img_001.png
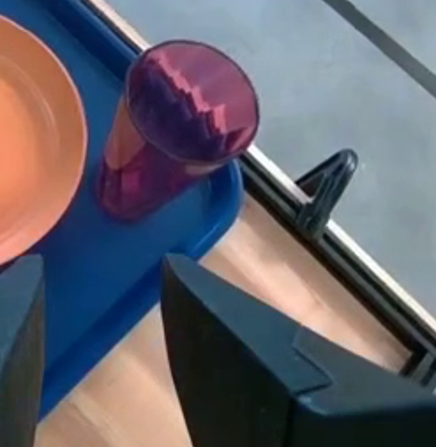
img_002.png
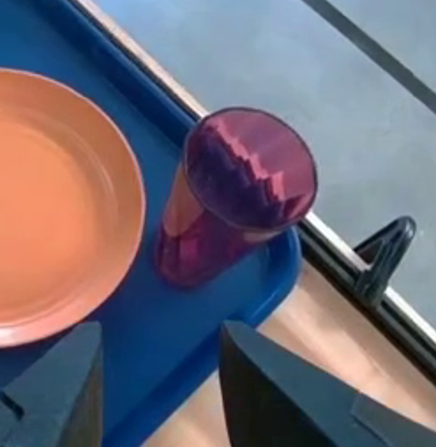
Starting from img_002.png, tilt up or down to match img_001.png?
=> Down
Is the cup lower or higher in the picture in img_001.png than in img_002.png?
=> Higher
